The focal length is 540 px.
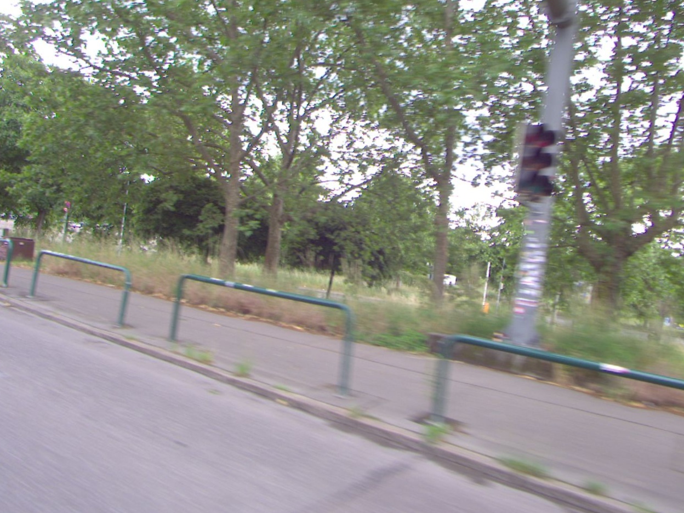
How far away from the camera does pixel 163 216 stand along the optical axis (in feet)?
81.8

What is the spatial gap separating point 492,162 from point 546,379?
13213 mm

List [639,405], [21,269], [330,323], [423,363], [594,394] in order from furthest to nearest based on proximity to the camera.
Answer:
[21,269] > [330,323] > [423,363] > [594,394] > [639,405]

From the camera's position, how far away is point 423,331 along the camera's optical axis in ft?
33.3

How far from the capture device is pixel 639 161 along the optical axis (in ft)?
30.9

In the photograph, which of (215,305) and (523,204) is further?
(215,305)

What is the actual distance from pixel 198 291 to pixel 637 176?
15.4 m

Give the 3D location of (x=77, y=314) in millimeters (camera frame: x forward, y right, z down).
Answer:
(9002, -4309, 918)

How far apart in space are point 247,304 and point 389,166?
9.38 metres

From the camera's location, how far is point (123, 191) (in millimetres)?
23707

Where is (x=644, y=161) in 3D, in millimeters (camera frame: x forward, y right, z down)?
(9398, 5363, -1611)

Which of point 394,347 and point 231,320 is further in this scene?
point 231,320

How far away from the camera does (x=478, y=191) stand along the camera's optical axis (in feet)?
66.4

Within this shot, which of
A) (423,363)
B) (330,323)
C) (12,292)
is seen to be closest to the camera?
(423,363)

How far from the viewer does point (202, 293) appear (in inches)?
457

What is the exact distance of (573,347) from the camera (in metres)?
8.42

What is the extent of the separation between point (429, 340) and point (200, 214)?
59.0 feet

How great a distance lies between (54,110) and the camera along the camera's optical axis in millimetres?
16921

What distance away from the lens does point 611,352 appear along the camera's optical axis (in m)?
8.21

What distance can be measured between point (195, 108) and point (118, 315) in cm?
427

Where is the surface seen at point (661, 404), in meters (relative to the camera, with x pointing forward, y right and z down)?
(6.85, 4.15, 1.85)

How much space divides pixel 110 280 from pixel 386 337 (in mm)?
7890

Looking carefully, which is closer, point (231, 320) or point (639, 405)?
point (639, 405)
